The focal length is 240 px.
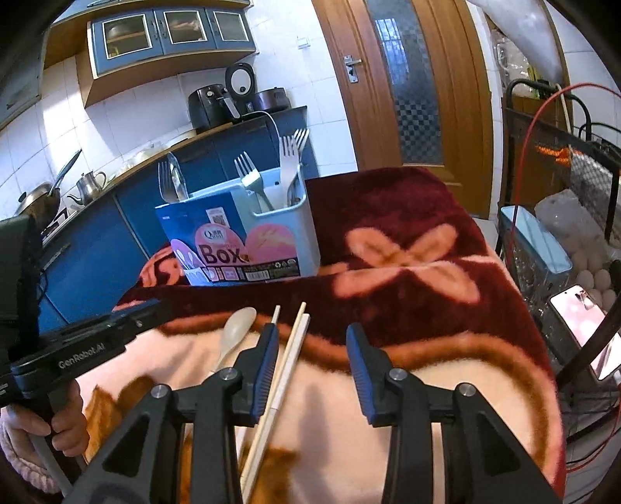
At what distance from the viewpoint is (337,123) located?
4.185 ft

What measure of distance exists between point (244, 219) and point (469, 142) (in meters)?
1.356

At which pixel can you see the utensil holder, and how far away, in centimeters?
(248, 232), 22.5 centimeters

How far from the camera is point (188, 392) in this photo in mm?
72

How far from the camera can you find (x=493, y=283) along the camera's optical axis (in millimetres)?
173

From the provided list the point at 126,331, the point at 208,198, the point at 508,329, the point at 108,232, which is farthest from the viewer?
the point at 108,232

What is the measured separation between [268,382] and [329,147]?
1.583 m

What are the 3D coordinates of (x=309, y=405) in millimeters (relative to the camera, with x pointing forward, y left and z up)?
(145, 2, -94)

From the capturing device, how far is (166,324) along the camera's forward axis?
0.246 metres

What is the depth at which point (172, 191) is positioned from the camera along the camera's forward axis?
0.278m

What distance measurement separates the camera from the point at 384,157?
1274 mm

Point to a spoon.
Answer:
(237, 328)

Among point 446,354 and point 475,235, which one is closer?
point 446,354

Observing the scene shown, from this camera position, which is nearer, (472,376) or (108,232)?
(472,376)

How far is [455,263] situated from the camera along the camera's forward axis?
20.7 centimetres

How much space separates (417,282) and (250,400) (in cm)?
18.1

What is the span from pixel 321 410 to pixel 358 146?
1464mm

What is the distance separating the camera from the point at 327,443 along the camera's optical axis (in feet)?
0.394

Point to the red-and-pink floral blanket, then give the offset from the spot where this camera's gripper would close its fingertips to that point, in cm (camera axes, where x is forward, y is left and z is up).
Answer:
(408, 216), offset (16.3, -12.7, 10.6)

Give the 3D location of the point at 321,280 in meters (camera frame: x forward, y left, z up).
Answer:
(0.240, -0.010, -0.012)
